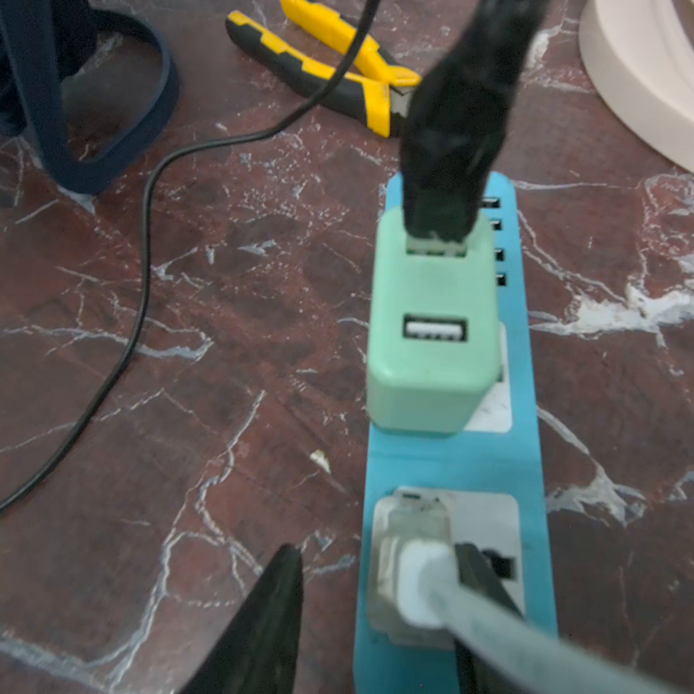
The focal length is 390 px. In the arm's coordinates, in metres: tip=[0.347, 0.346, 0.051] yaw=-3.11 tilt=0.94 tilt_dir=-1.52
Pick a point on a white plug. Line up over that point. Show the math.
White plug: at (414, 577)
Going straight down, the gripper lands at: (376, 564)
Error right in the image ≈ 0.008 m
Error up in the image ≈ -0.001 m
Image right, in the arm's axes = (cos(yaw), sin(yaw)) = (cos(-3.11), sin(-3.11)) = (-1.000, -0.032)
Image up, in the arm's axes = (-sin(yaw), cos(yaw)) = (0.032, -1.000)
Move = error right × image right + error up × image up = 0.008 × (-1.000, -0.032) + (-0.001) × (0.032, -1.000) = (-0.008, 0.001) m
New position = tip + move = (0.347, 0.346) + (-0.008, 0.001) = (0.339, 0.347) m
Length of the move = √((-0.008)² + 0.001²) = 0.008 m
Lined up already (within 0.02 m)? 0.008 < 0.02, so yes
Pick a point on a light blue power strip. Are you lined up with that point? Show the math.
Light blue power strip: at (453, 463)
Going straight down, the gripper lands at: (376, 564)
Error right in the image ≈ 0.021 m
Error up in the image ≈ 0.023 m
Image right, in the arm's axes = (cos(yaw), sin(yaw)) = (cos(-3.11), sin(-3.11)) = (-1.000, -0.032)
Image up, in the arm's axes = (-sin(yaw), cos(yaw)) = (0.032, -1.000)
Move = error right × image right + error up × image up = 0.021 × (-1.000, -0.032) + 0.023 × (0.032, -1.000) = (-0.020, -0.024) m
New position = tip + move = (0.347, 0.346) + (-0.020, -0.024) = (0.327, 0.322) m
Length of the move = √((-0.020)² + (-0.024)²) = 0.031 m
Lined up (within 0.02 m)? 0.031 ≥ 0.02, so no
